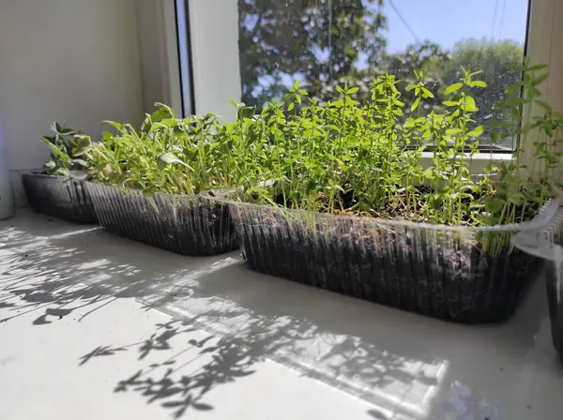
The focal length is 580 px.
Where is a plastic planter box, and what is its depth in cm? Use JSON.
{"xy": [392, 261], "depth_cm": 34.7}
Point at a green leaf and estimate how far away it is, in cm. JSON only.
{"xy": [169, 160], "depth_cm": 39.5}
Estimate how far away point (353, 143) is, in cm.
40.4
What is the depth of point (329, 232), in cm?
36.7
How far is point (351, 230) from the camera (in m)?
0.359
